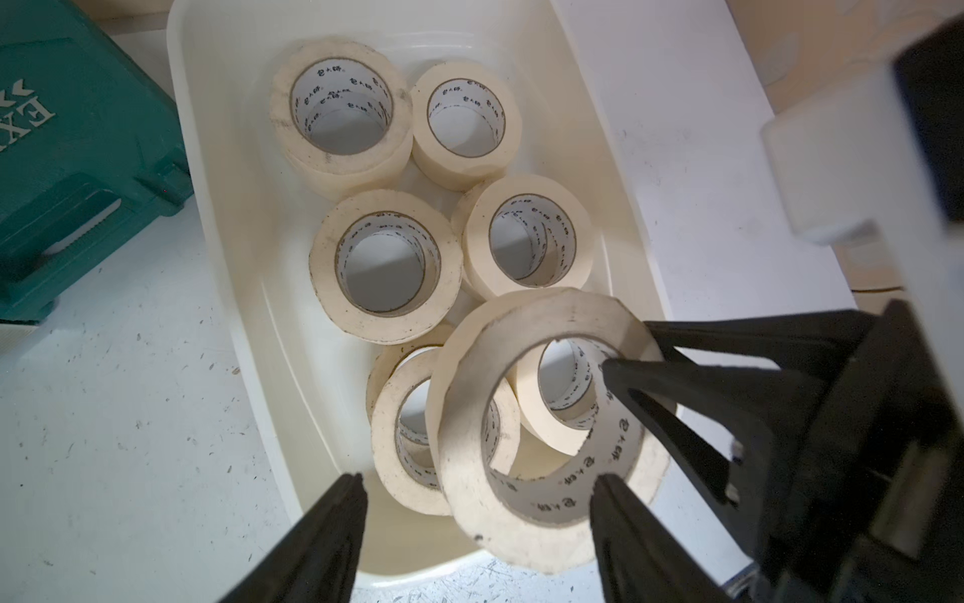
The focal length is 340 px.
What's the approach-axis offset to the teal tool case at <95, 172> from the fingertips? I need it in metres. Roughly 0.203 m.
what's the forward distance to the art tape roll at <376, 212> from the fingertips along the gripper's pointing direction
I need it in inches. Around 8.1 in forward.
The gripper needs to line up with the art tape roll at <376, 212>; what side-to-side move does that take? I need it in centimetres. Close to 8.2 cm left.
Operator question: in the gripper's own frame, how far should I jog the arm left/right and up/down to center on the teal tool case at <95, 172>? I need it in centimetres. The gripper should go 28.8 cm left and 5.5 cm up.
